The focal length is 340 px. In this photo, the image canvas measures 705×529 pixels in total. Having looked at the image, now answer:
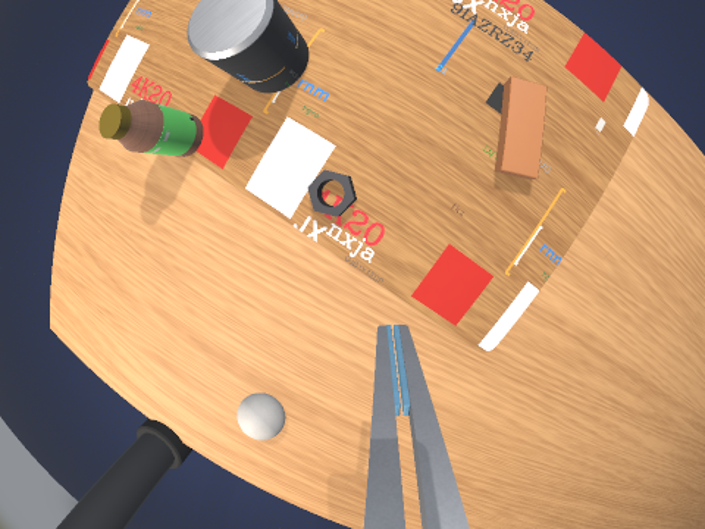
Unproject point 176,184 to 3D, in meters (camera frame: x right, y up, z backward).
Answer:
(-0.199, 0.090, -0.338)

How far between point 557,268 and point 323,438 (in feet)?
1.10

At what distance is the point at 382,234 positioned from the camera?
0.32m

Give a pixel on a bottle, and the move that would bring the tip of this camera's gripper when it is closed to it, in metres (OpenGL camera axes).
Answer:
[152, 128], offset (-0.190, 0.142, -0.118)

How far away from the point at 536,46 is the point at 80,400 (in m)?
2.85

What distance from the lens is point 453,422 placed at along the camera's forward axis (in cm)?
35.3

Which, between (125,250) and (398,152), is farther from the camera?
(125,250)

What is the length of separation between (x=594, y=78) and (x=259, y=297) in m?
0.43

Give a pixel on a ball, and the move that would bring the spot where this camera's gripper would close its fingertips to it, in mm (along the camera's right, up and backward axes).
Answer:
[260, 416], offset (-115, -140, -206)

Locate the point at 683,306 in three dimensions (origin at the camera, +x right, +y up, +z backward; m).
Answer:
(0.426, -0.054, -0.280)

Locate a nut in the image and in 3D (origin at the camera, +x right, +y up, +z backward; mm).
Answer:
[319,196], at (-31, 63, -306)

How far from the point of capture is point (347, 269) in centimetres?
33.1

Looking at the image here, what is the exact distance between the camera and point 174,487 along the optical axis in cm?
172.9

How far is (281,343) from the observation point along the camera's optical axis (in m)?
0.36

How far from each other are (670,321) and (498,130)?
0.33 m

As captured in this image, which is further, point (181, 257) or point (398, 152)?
point (181, 257)

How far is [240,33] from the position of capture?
7.47 inches

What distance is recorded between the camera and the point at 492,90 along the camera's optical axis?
0.27 m

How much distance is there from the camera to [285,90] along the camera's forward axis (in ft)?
0.98

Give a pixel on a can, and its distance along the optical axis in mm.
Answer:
(250, 41), 193 mm

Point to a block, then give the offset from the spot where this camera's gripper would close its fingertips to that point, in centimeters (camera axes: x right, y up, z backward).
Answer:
[522, 128], offset (13.4, 14.4, -13.1)
